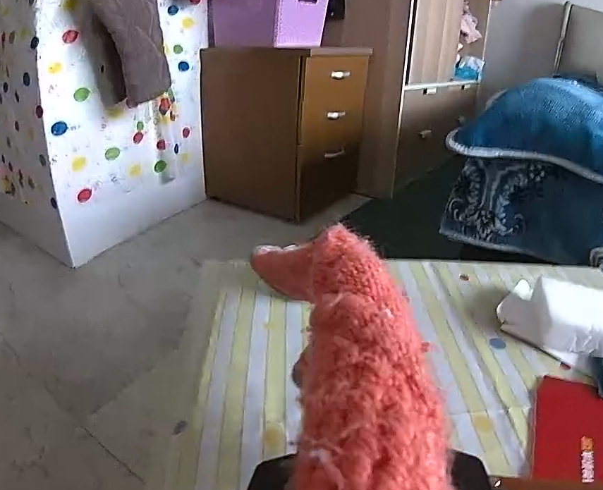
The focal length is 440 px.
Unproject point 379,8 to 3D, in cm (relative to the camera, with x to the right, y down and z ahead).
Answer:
(24.3, -86.5, 138.6)

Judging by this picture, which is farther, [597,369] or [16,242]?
[16,242]

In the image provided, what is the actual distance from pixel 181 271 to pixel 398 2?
1150 mm

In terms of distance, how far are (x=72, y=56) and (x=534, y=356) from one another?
1.289m

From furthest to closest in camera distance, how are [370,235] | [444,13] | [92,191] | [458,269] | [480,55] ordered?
[480,55]
[444,13]
[370,235]
[92,191]
[458,269]

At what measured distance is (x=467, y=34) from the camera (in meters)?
1.973

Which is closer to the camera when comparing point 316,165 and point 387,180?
point 316,165

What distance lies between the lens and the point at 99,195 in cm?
126.9

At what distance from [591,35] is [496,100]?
6.589 ft

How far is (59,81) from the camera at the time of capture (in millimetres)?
1035

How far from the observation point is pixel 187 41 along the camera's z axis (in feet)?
4.490

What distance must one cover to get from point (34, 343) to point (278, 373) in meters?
0.969

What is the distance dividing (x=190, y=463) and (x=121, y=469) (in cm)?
56.8

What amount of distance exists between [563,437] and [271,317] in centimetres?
23.8

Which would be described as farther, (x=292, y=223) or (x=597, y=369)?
(x=292, y=223)

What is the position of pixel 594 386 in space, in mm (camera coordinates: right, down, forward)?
(220, 100, 261)

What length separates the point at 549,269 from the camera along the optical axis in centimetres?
42.6

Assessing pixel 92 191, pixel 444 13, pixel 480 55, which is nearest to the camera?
pixel 92 191

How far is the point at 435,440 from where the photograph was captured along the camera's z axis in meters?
0.073

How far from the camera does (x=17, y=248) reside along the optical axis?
1424mm

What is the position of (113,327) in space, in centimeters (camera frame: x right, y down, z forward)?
(-48.1, 18.8, 101.4)

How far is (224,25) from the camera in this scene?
1.364m

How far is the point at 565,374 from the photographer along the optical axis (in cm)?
28.2
